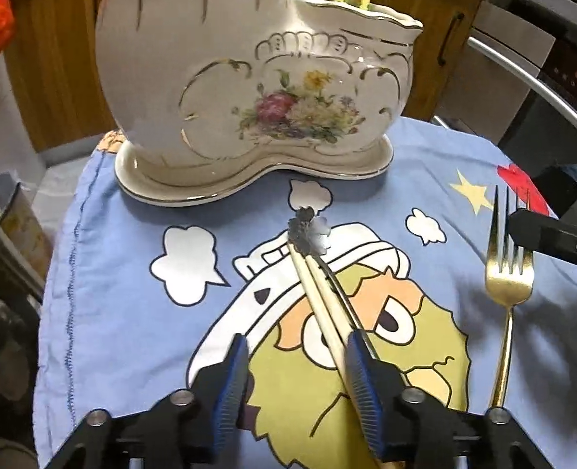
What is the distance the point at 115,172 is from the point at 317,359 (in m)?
0.151

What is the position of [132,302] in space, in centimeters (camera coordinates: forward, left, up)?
(12.8, 7.7, -3.1)

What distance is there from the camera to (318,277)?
0.150 meters

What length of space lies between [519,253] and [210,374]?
151mm

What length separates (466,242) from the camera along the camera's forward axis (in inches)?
7.33

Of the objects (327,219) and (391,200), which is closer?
(327,219)

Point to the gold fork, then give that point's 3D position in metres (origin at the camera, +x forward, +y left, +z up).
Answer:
(507,282), at (0.117, -0.108, -0.021)

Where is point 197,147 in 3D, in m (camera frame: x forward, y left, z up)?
(0.130, 0.042, 0.041)

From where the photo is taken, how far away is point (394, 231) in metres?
0.181

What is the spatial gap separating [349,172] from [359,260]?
0.175ft

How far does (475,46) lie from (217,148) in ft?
1.872

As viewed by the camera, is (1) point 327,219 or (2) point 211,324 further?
(1) point 327,219

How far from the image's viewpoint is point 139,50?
3.37 inches

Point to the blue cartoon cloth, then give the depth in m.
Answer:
[106,315], 0.121 m

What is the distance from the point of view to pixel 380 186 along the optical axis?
0.675ft

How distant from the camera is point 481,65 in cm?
43.8

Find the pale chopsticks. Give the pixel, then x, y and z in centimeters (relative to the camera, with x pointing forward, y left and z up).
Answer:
(323, 301), at (14.4, -1.7, -3.3)

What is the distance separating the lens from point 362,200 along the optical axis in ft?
0.634

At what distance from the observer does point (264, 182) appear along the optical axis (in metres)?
0.185

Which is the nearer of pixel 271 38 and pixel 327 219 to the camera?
pixel 271 38
